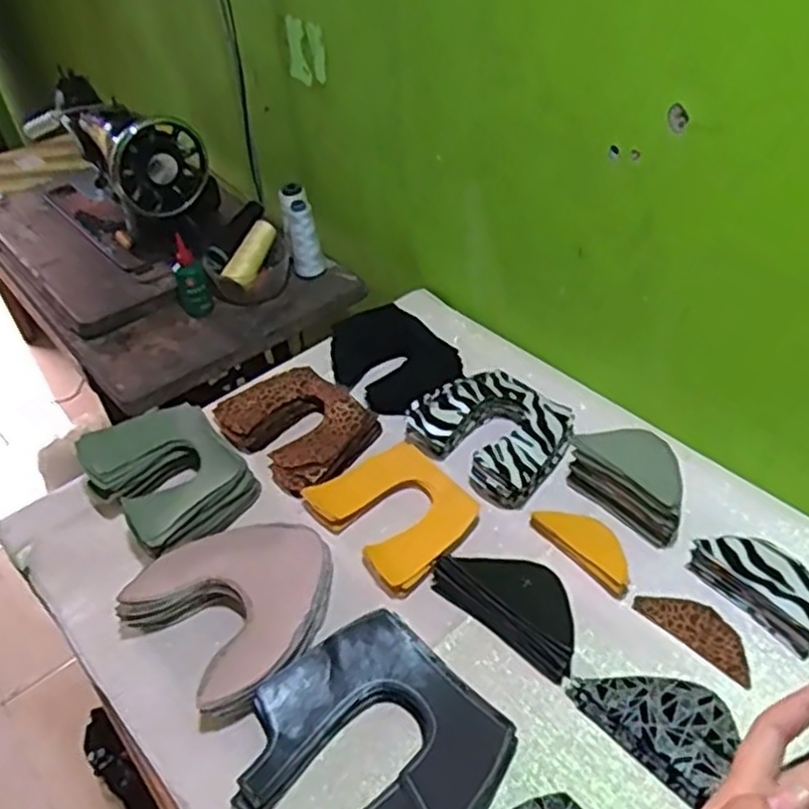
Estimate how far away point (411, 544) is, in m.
0.741
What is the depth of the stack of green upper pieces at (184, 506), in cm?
79.4
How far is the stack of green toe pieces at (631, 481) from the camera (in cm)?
73.1
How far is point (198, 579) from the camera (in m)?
0.654
